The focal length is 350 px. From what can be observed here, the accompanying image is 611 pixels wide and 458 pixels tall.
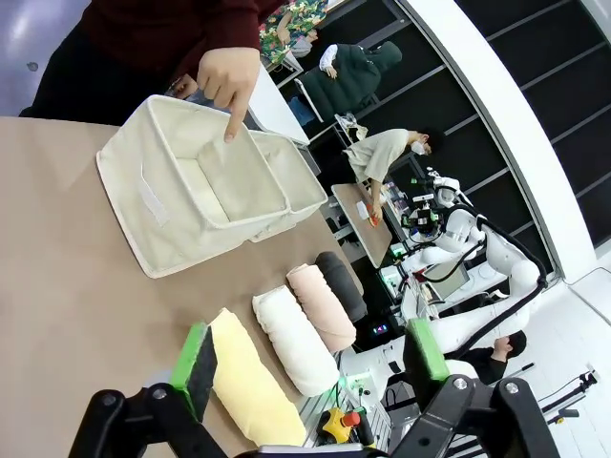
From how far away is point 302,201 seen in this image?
95.6cm

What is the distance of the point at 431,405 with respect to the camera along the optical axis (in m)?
0.09

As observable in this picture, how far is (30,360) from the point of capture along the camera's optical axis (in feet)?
0.80

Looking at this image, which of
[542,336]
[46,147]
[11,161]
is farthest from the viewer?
[542,336]

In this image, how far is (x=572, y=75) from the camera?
3.45m

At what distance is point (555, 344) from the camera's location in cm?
298.9

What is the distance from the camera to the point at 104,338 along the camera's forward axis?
0.34m

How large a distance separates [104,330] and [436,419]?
0.38 metres

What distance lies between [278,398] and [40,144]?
487 millimetres

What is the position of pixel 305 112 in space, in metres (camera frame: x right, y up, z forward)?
(0.002, 1.131, 3.063)

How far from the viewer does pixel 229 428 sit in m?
0.42

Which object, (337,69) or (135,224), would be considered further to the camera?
(337,69)

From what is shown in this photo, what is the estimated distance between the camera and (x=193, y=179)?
64.7 cm

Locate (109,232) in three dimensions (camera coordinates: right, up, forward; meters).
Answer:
(-0.266, 0.003, 0.420)

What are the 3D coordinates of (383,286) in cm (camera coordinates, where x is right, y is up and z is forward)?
(47.3, -31.5, 203.6)

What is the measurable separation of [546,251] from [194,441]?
5.38 m

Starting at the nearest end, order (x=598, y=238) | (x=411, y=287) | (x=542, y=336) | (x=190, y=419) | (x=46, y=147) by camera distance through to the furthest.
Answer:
1. (x=190, y=419)
2. (x=46, y=147)
3. (x=411, y=287)
4. (x=542, y=336)
5. (x=598, y=238)

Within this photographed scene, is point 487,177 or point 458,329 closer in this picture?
point 458,329

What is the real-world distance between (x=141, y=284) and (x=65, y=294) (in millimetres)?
120

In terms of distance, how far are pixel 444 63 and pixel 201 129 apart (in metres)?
4.76

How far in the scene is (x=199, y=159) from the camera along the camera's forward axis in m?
0.68

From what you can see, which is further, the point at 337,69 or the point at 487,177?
the point at 487,177

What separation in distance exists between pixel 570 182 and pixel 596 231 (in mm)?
832
